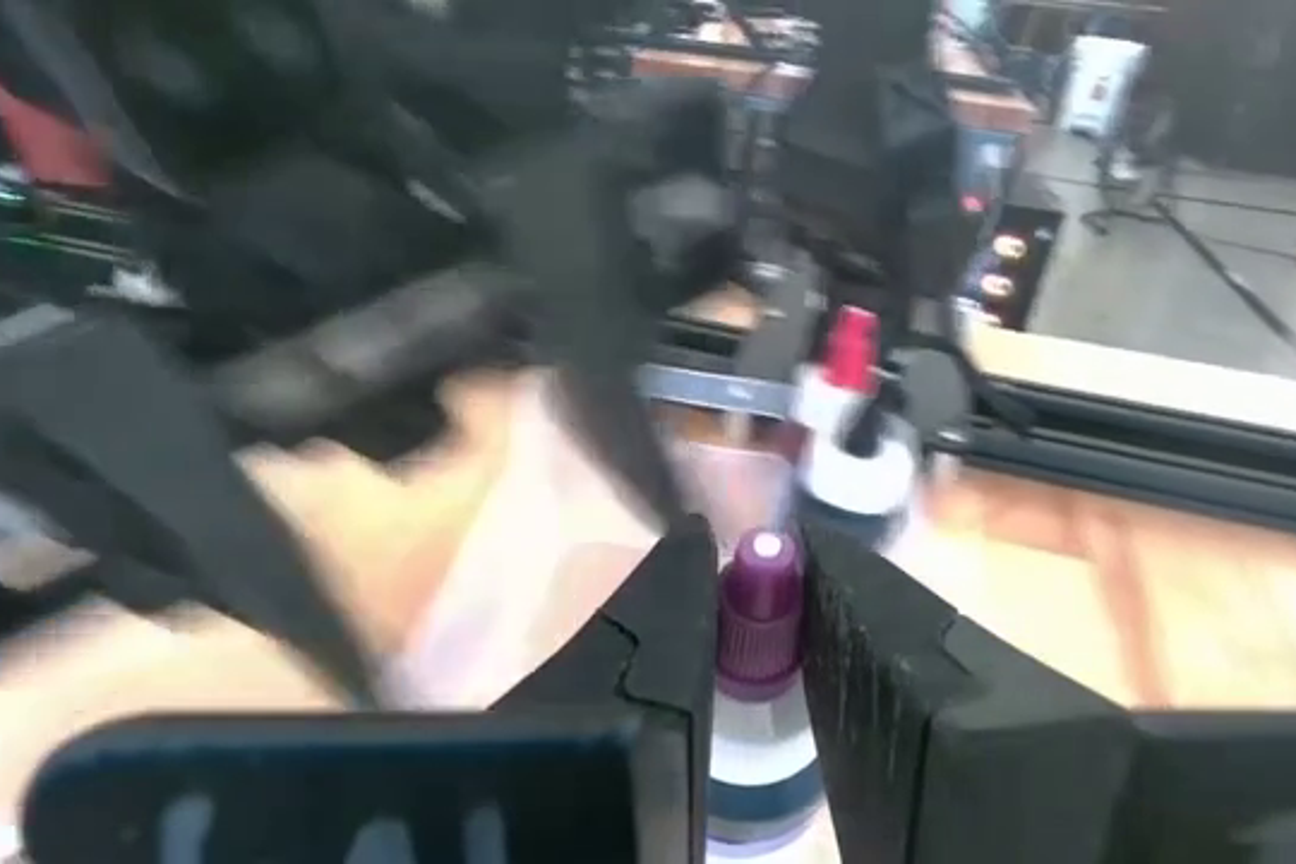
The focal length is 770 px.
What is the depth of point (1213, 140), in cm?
387.4
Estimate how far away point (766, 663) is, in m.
0.097
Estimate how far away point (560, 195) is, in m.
0.141
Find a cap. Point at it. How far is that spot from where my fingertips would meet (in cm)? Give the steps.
Where the fingertips would meet: at (765, 563), depth ~ 10.9 cm
Cap: at (762, 577), depth ~ 9.3 cm
Ahead = object depth - fingertip depth = 9.3 - 10.9 = -1.6 cm
Right of the fingertips ~ -0.2 cm
Down from the fingertips ~ -0.1 cm
Straight-line distance = sqrt(ahead**2 + right**2 + down**2) = sqrt((-1.6)**2 + (-0.2)**2 + (-0.1)**2) = 1.6 cm
